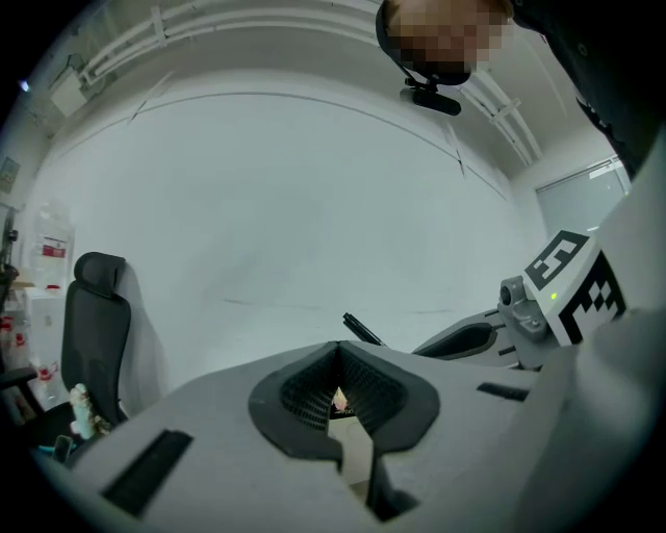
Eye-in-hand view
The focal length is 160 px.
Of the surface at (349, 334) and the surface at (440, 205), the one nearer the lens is the surface at (349, 334).
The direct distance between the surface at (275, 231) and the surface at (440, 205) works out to 0.89 meters.
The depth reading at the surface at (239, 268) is 0.50 meters.
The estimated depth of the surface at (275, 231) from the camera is 0.54 meters.
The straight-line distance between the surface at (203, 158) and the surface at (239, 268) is 0.55 meters.
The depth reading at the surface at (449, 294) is 0.71 meters.
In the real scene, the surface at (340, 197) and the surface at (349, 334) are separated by 0.55 meters, point to point.
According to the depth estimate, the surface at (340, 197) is 0.63 meters from the camera.
